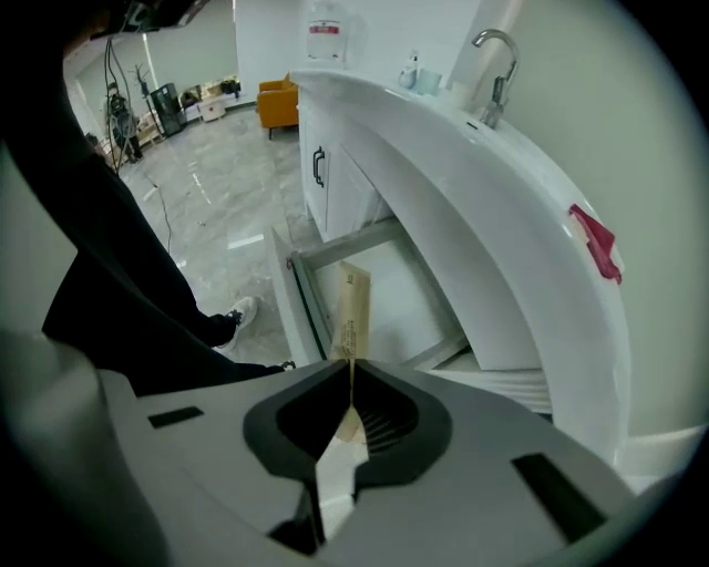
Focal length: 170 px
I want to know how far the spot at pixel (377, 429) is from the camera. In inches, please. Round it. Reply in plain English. The spot at pixel (377, 429) lies at roughly 3 inches from the camera.
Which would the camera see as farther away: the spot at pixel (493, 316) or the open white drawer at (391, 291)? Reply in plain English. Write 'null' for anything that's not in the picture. Between the spot at pixel (493, 316) and the open white drawer at (391, 291), the greater distance from the camera belongs to the open white drawer at (391, 291).
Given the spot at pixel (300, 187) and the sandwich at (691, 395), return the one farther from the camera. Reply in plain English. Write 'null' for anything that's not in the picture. null
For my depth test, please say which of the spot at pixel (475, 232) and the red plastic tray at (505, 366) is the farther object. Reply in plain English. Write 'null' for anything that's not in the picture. null
